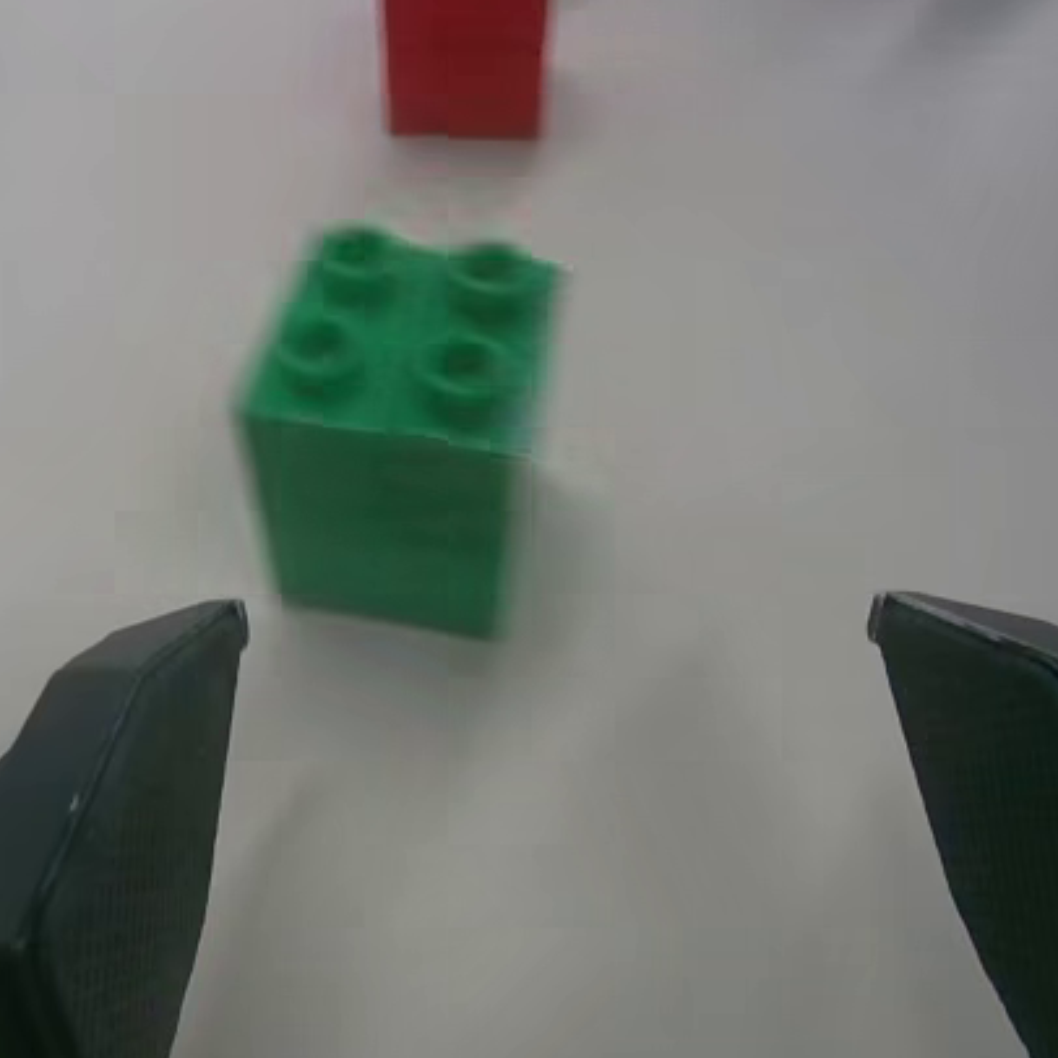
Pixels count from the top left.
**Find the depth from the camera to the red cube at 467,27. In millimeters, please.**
182 millimeters.

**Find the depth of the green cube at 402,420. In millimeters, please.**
105 millimeters.

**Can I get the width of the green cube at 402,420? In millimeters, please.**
29 millimeters.

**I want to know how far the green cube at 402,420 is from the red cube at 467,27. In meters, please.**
0.112 meters.

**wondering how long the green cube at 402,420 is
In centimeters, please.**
4.5 centimeters.

